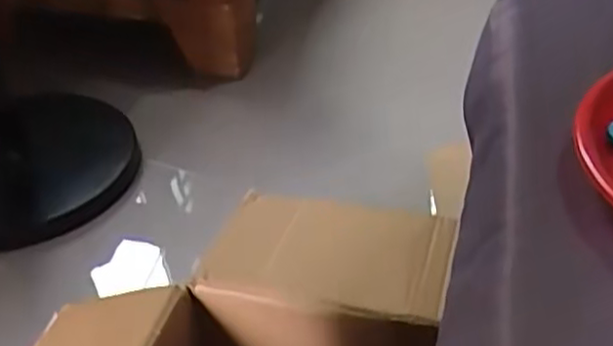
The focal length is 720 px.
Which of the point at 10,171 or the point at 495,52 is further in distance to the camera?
the point at 10,171

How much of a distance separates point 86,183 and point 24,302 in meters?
0.25

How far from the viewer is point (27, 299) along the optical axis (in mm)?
1162

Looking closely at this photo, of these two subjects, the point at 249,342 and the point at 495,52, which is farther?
the point at 249,342

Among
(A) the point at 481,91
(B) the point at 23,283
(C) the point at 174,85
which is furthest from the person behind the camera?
(C) the point at 174,85

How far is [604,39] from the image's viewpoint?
2.245 ft

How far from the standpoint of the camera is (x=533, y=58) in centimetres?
66.6

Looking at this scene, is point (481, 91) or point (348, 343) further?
point (348, 343)

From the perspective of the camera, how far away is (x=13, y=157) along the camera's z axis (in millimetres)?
1283

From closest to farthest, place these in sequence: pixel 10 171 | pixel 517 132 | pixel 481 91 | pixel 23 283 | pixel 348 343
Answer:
pixel 517 132 < pixel 481 91 < pixel 348 343 < pixel 23 283 < pixel 10 171

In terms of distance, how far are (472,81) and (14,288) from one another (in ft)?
2.78

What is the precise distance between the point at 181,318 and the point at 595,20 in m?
0.51

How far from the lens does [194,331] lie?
77.1 cm

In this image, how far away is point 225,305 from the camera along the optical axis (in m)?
0.73

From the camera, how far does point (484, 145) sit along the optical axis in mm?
578

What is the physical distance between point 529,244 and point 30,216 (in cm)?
111.8

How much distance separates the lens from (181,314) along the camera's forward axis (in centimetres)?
76.1

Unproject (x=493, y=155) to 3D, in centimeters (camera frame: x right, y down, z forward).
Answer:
(14.5, -1.3, 55.2)

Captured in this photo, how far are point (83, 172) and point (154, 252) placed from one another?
0.72 meters

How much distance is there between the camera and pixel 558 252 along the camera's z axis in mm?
419

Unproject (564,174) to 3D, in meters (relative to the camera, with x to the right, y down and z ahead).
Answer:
(0.179, 0.001, 0.490)

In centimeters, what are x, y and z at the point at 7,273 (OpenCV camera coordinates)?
(-48.6, 16.4, 119.0)

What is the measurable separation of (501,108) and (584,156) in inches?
3.89
